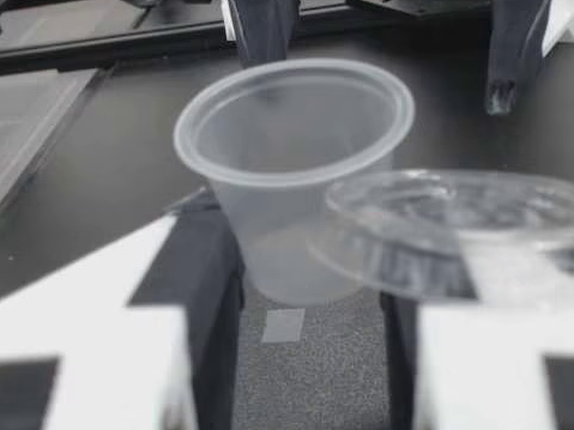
Quick one: depth of pixel 159,42? (in cm) 67.5
Quick one: depth of pixel 437,65? (in cm) 55.0
Quick one: depth of pixel 362,16? (in cm) 62.1
Quick one: depth of pixel 410,70? (in cm) 55.3
Quick one: depth of pixel 478,100? (in cm) 49.6
Quick one: depth of pixel 20,224? (in cm) 48.7
